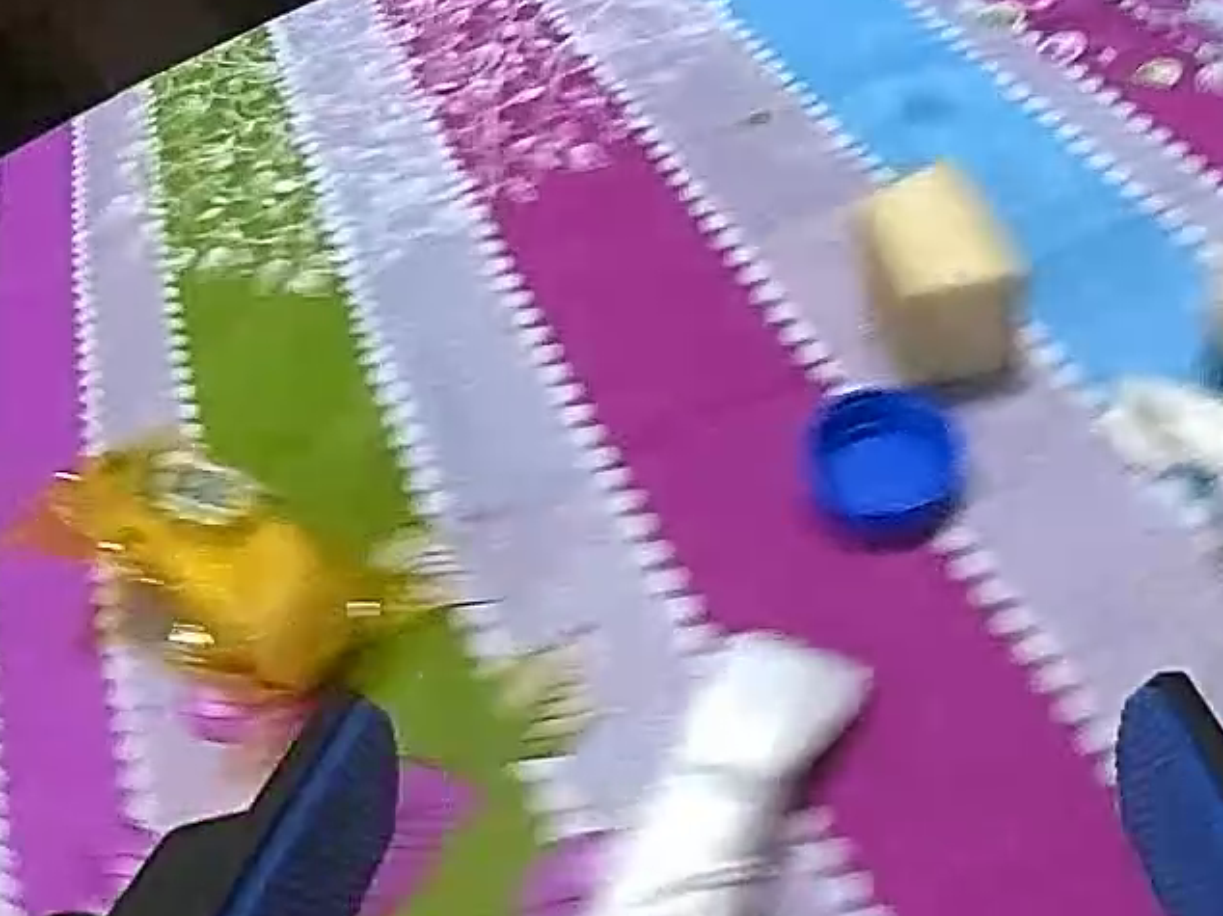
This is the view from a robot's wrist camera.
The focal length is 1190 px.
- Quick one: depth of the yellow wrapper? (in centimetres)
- 25.4 cm.
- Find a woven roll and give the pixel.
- Not in this picture.
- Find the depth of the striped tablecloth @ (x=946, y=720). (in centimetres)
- 24.7 cm.
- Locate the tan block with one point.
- (x=940, y=296)
